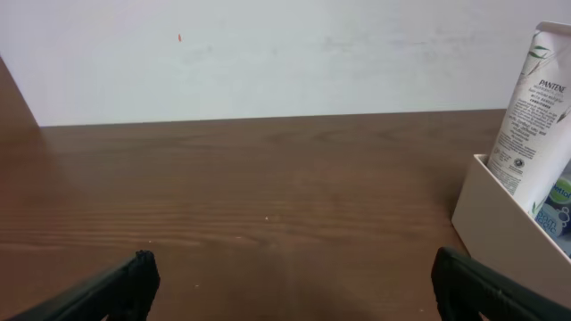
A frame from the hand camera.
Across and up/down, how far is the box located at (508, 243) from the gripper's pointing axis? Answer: Right 178 millimeters, down 89 millimeters.
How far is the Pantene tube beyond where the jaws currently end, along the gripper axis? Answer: 137 millimeters.
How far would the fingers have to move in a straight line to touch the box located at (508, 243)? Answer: 226 millimeters.
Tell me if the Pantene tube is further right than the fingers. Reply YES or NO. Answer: YES.
